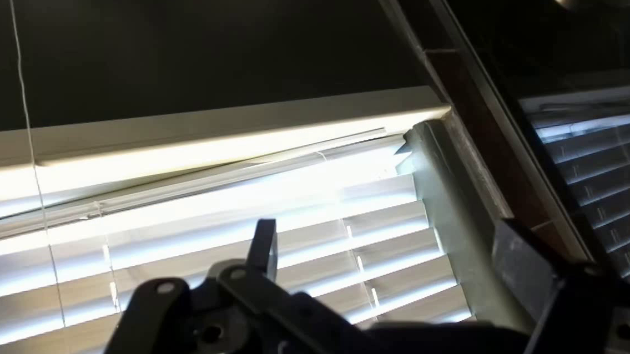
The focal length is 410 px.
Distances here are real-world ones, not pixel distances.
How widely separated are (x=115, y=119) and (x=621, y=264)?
0.808 metres

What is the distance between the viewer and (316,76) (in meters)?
0.560

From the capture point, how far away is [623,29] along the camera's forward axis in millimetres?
919

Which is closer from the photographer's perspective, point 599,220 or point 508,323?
point 508,323

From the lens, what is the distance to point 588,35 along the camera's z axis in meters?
0.885

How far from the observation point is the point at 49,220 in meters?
0.420

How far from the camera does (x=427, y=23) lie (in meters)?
0.677

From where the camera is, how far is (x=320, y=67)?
1.867 ft

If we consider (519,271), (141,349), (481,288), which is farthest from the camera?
(481,288)

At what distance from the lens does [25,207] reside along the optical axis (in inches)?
16.44

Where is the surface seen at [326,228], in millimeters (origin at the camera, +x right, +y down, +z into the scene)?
(14, 66, 518)

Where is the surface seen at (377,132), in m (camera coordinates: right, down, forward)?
(0.090, -0.064, 0.587)

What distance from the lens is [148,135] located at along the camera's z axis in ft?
1.399

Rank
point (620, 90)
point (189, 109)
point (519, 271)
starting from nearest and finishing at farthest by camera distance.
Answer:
point (519, 271)
point (189, 109)
point (620, 90)

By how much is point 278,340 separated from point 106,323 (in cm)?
38.9

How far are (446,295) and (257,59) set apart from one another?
1.312ft

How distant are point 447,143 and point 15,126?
0.534 meters

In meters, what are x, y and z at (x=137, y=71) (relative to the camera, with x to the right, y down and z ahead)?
(-0.204, -0.122, 0.467)

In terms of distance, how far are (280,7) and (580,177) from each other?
0.605 m

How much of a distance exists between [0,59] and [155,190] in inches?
7.85

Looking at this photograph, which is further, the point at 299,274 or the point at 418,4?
the point at 418,4

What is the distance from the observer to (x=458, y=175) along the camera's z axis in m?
0.593
